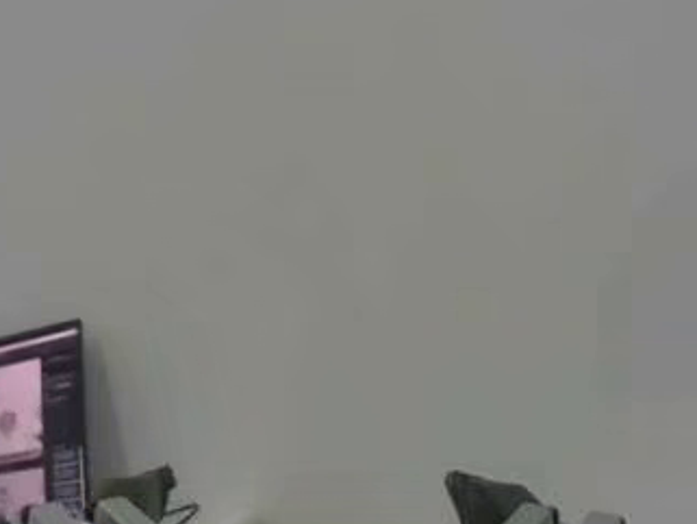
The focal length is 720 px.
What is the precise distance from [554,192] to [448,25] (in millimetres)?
206

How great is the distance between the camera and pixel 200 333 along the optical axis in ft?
2.685

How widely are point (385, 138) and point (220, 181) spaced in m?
0.198

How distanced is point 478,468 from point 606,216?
27.5 centimetres

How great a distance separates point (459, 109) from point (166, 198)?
351 millimetres

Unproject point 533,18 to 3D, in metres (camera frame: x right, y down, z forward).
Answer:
(0.180, -0.239, 0.738)

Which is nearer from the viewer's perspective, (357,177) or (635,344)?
(635,344)

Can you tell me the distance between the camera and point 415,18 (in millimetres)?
773

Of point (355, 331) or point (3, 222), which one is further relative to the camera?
point (3, 222)

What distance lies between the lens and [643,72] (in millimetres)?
705

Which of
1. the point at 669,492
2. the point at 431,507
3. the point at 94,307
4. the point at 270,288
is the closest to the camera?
the point at 669,492

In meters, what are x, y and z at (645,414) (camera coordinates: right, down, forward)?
(0.276, 0.143, 0.682)

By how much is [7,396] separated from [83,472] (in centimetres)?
15.3

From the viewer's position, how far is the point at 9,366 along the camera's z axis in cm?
85.5

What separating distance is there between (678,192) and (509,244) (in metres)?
0.157

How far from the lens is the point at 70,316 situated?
0.873 meters

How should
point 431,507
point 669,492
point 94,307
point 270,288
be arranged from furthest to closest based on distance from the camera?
point 94,307 > point 270,288 > point 431,507 > point 669,492

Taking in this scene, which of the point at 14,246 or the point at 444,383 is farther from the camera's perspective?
the point at 14,246

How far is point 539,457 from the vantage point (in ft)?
2.312

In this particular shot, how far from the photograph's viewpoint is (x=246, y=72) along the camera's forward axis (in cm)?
82.5

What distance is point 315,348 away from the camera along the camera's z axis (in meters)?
0.778

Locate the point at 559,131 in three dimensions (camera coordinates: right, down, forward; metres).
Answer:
(0.203, -0.125, 0.723)

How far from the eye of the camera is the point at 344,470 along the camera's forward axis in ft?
2.487
